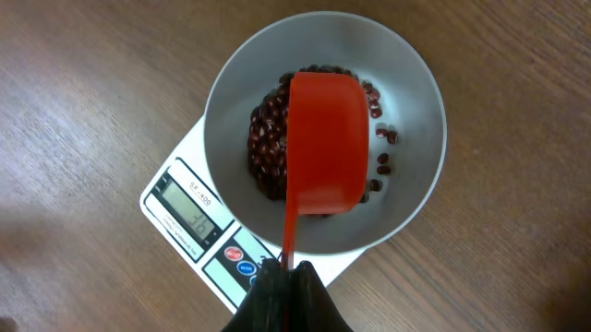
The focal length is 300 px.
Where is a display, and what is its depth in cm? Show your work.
Location: (175, 196)
Edges: (166, 186), (208, 233)
Apparent size = sqrt((208 - 166)^2 + (233 - 186)^2) = 63 px
Real size: about 5.0 cm
Depth = focal length * real size / apparent size = 300 * 5.0 / 63 = 23.8 cm
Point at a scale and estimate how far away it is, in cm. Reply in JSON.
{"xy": [214, 243], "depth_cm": 23.1}
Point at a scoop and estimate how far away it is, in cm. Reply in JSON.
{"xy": [329, 121], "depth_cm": 9.7}
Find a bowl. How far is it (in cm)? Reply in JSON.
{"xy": [319, 37], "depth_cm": 16.1}
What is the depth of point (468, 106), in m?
0.211
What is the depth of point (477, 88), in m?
0.210
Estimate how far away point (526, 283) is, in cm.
20.5
